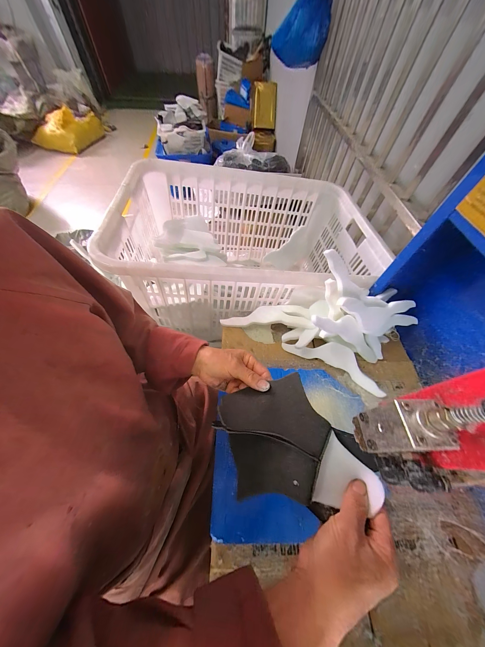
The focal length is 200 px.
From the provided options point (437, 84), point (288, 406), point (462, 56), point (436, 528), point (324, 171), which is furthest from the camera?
point (324, 171)

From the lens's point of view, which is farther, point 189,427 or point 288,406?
point 189,427

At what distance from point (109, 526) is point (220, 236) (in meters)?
0.949

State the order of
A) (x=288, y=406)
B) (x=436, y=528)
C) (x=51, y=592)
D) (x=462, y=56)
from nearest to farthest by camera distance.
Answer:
(x=51, y=592) → (x=288, y=406) → (x=436, y=528) → (x=462, y=56)

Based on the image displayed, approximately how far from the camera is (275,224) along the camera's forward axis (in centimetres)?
92.4

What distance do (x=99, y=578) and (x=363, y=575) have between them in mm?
284

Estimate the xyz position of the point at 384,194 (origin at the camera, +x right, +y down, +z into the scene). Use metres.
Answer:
(0.451, -0.407, 0.648)

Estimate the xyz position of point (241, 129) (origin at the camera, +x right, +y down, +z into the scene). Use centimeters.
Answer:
(-0.8, -188.3, 198.5)

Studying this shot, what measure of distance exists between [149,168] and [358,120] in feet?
2.665

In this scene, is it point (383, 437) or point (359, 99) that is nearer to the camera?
point (383, 437)

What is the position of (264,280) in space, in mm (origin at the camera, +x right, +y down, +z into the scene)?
(53, -102, 488)

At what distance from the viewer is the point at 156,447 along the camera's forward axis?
306 mm

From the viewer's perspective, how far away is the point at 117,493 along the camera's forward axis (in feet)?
0.729

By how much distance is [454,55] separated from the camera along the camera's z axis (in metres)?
0.443

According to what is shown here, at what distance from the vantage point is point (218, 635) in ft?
0.592

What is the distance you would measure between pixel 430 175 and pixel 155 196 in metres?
0.855

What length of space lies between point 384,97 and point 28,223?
3.188ft

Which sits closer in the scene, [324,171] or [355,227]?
[355,227]

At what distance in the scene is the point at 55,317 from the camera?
0.670 feet

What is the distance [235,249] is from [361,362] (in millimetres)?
773

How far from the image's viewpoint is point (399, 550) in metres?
0.345

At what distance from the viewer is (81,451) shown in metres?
0.185

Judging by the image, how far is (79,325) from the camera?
0.738 feet
